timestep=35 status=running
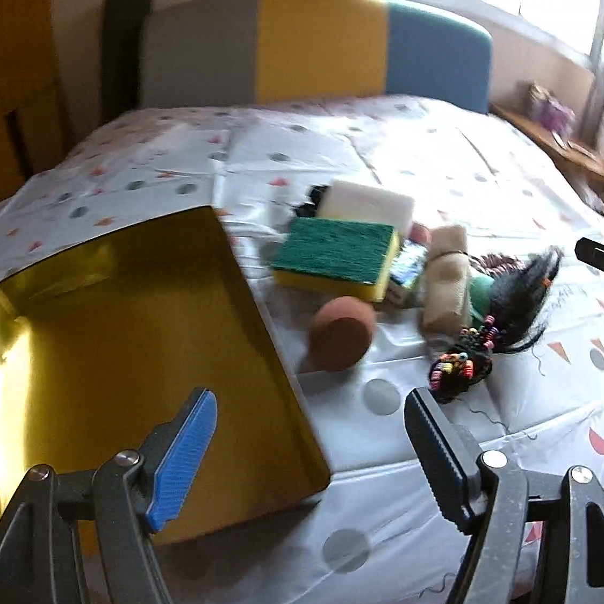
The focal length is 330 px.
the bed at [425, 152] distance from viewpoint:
56.9 cm
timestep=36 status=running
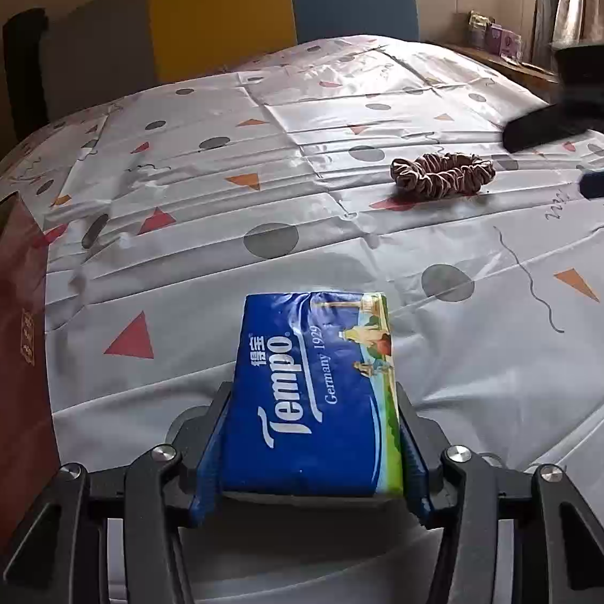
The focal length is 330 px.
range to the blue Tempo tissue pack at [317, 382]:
9.6 cm
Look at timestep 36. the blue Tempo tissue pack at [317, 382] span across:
4.9 cm
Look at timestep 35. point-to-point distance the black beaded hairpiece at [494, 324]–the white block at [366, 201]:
18.1 cm
